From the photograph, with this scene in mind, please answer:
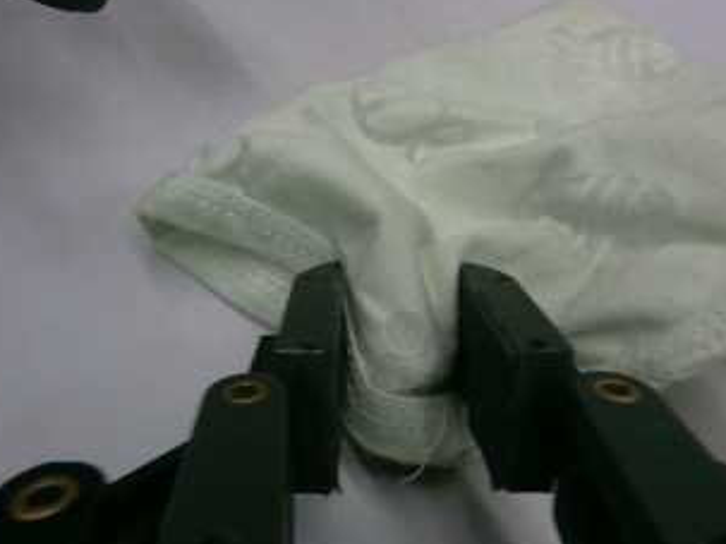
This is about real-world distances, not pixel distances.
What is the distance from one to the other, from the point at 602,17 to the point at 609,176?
0.174 ft

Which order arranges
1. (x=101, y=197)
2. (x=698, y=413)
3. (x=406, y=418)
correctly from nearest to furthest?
(x=406, y=418)
(x=698, y=413)
(x=101, y=197)

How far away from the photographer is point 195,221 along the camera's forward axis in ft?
0.325

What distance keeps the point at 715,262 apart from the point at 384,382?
5.8cm

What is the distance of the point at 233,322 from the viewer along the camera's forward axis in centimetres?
9.9

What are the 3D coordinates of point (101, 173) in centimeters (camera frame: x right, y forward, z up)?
(-6.6, 13.1, 2.5)

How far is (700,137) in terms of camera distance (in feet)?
0.299

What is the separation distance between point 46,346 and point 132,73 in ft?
0.276

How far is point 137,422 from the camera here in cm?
10.2

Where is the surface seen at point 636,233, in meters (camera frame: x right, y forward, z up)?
(0.048, 0.091, 0.007)

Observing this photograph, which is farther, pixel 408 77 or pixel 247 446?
pixel 408 77

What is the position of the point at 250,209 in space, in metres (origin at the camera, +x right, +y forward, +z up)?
(-0.021, 0.098, 0.012)

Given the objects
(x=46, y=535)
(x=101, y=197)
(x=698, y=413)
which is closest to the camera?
(x=46, y=535)

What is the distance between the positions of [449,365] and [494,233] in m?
0.027

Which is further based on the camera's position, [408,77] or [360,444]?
[408,77]

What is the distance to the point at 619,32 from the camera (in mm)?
119

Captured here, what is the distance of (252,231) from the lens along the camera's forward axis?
0.321 feet

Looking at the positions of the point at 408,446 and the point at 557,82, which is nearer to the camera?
the point at 408,446

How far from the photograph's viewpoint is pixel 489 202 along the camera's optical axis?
0.327 feet

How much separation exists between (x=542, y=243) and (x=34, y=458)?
0.103m

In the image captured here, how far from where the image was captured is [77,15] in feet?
0.527

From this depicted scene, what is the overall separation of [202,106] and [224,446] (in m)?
0.115

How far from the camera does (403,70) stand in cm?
11.6
